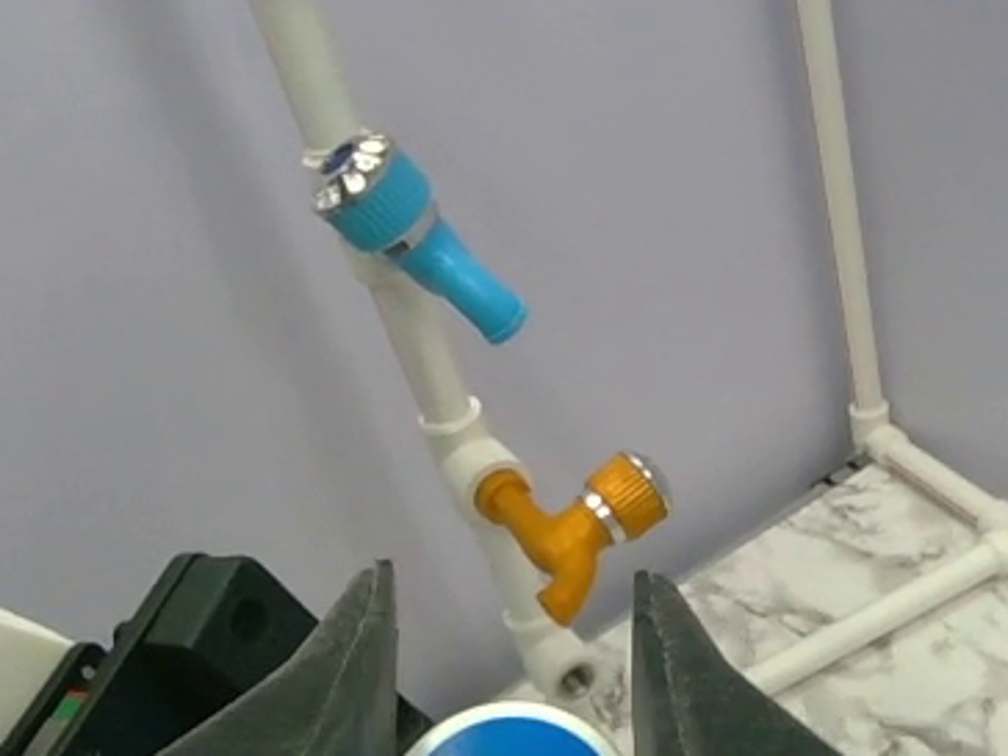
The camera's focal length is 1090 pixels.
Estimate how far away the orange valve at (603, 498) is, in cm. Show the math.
Physical size ≈ 7.1 cm
Opposite edges: (525, 551), (652, 466)
Size in pixels = √((652 − 525)² + (551 − 466)²) = 153 px
Depth = focal length × physical size ÷ size in pixels = 1090 × 7.1 ÷ 153 = 50.6 cm
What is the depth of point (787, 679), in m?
0.775
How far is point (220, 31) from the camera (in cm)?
59.1
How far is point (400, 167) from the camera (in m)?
0.382
